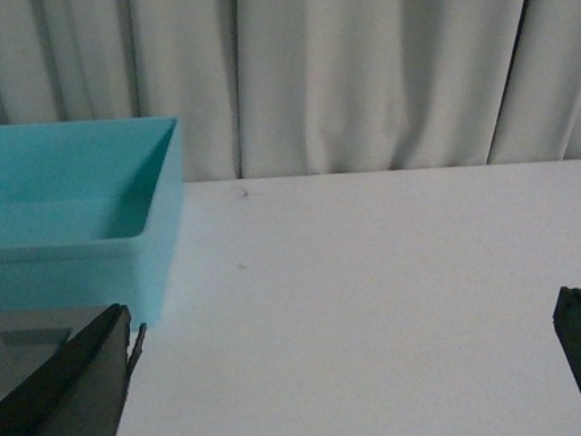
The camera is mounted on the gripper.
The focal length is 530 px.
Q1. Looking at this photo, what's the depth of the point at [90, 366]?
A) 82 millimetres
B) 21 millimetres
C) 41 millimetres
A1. A

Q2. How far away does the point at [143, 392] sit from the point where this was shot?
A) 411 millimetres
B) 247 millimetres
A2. A

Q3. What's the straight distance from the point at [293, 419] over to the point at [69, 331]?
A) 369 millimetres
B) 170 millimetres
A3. B

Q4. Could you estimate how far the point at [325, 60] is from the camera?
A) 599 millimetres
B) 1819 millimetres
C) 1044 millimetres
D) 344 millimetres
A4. A

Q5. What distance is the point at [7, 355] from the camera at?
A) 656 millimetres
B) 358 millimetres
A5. B

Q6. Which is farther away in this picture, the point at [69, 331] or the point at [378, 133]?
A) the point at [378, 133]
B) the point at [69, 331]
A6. A

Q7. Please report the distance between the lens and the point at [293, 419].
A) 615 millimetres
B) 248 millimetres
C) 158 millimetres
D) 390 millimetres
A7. D

